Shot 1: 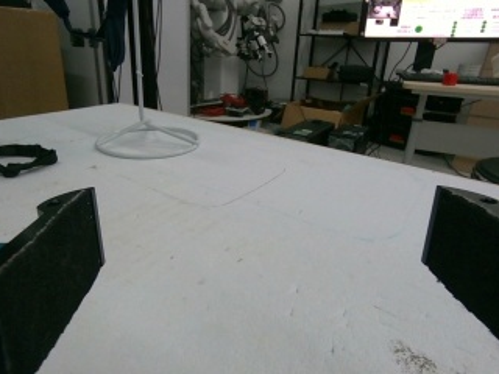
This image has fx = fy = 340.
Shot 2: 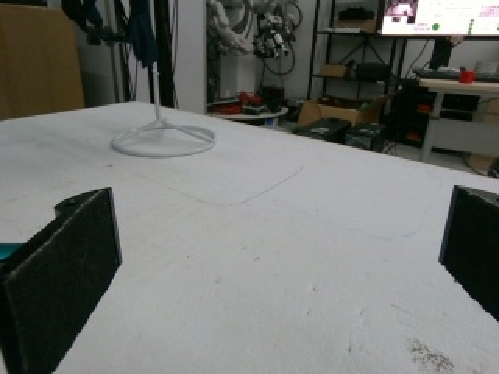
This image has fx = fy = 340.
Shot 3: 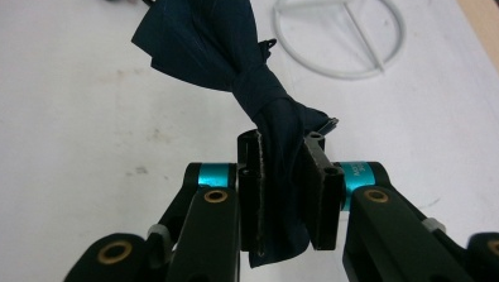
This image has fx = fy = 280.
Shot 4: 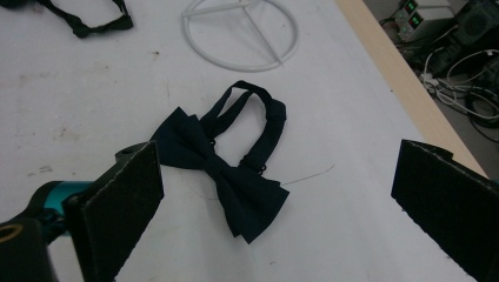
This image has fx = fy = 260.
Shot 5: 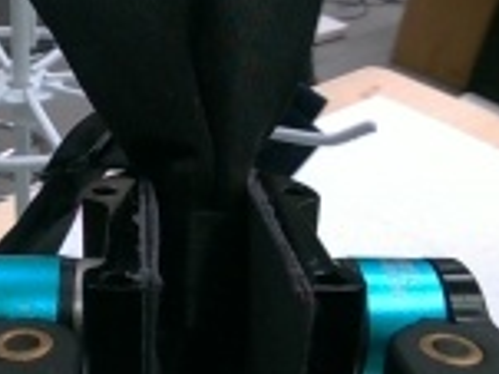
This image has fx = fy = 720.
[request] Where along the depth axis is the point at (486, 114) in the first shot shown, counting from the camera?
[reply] 204.5 cm
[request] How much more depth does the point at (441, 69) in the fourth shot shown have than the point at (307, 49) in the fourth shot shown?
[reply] 92.3 cm
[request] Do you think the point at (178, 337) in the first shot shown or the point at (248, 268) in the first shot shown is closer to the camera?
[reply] The point at (178, 337) in the first shot shown
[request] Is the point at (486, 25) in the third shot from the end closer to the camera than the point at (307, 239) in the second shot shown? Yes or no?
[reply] No
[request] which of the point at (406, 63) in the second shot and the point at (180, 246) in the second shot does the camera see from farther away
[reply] The point at (406, 63) in the second shot
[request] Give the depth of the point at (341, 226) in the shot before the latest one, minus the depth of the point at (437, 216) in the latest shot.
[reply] -37.8 cm
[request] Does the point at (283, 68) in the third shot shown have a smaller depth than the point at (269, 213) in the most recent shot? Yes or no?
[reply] No
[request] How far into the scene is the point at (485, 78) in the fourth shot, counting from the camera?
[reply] 123.6 cm
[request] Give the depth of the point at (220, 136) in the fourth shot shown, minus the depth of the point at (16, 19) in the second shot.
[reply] -129.4 cm
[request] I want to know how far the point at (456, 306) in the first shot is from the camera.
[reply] 19.7 cm
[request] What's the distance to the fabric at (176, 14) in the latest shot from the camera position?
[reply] 9.3 cm
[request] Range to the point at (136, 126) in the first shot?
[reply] 49.0 cm
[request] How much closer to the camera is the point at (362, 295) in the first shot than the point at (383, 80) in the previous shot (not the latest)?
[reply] 9.6 cm
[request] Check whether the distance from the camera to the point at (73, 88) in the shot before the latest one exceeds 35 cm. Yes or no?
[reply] No
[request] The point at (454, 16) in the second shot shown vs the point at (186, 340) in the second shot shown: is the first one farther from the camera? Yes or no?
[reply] Yes
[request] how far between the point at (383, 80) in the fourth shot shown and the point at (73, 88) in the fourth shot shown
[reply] 32.4 cm
